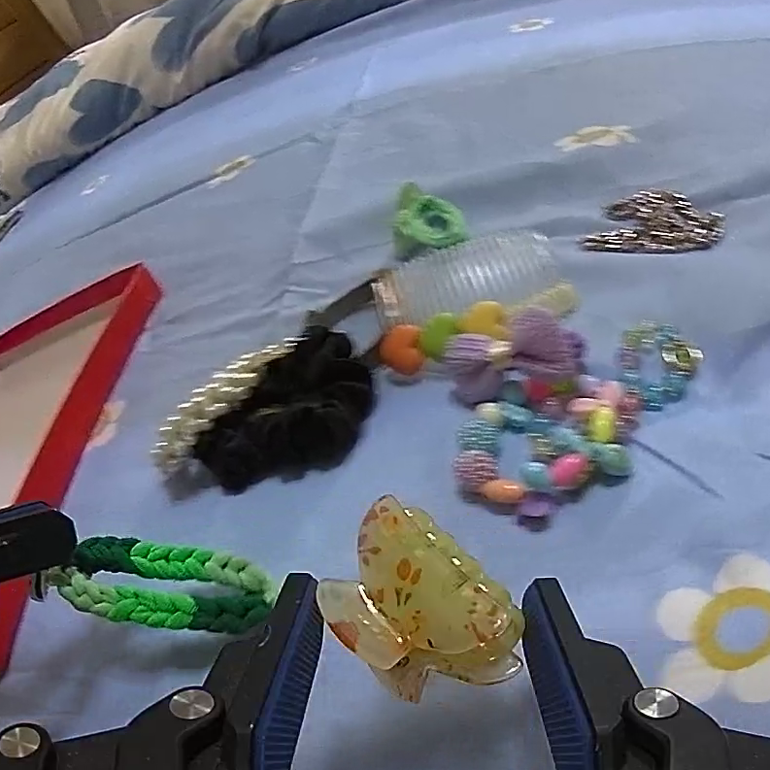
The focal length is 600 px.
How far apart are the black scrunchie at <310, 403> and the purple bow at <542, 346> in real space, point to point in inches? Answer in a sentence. Measured point to point, the black scrunchie at <310, 403> and the purple bow at <542, 346> are 3.5 inches apart.
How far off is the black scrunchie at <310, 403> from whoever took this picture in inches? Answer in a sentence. The distance between the lens and the black scrunchie at <310, 403> is 8.9 inches.
